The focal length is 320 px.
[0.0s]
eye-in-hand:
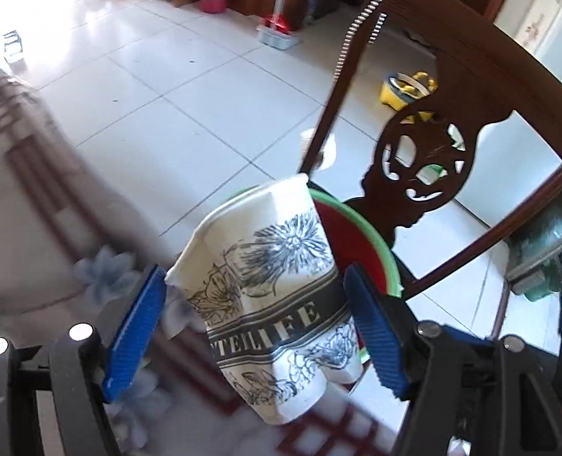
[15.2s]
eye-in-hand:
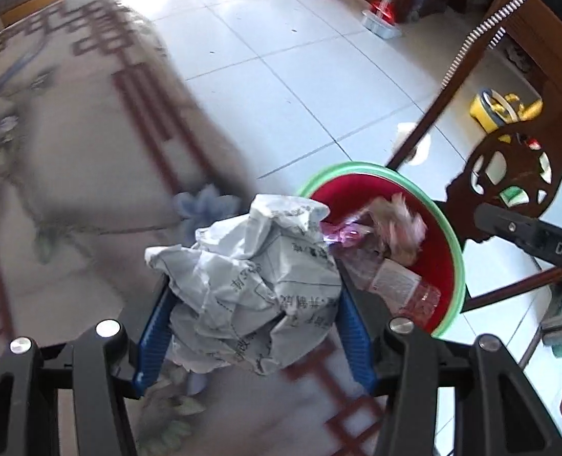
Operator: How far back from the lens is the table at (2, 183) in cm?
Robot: 22.0 cm
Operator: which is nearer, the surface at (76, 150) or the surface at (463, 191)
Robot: the surface at (76, 150)
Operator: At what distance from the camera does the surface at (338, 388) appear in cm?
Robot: 21.6 cm
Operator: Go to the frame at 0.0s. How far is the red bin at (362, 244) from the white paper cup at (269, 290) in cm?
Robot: 33.5 cm
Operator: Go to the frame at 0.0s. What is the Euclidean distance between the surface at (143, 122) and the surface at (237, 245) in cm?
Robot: 138.0 cm
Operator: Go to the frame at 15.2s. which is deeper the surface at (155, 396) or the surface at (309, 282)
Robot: the surface at (155, 396)
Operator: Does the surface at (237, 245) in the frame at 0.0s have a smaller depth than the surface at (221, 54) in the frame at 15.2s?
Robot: yes
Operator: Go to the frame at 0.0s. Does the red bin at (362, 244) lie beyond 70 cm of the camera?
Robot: no
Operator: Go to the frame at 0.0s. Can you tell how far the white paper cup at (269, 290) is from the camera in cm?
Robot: 10.8 cm
